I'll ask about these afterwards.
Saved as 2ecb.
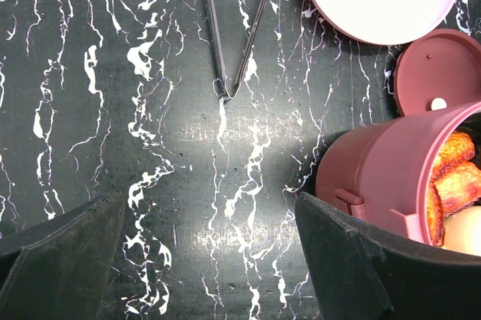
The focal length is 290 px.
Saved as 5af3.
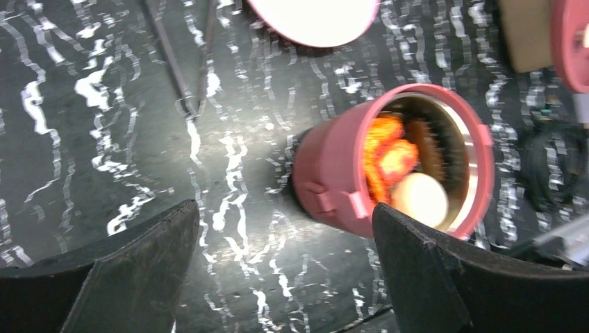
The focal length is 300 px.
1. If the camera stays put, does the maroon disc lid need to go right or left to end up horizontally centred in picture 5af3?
left
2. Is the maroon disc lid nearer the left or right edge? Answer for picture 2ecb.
right
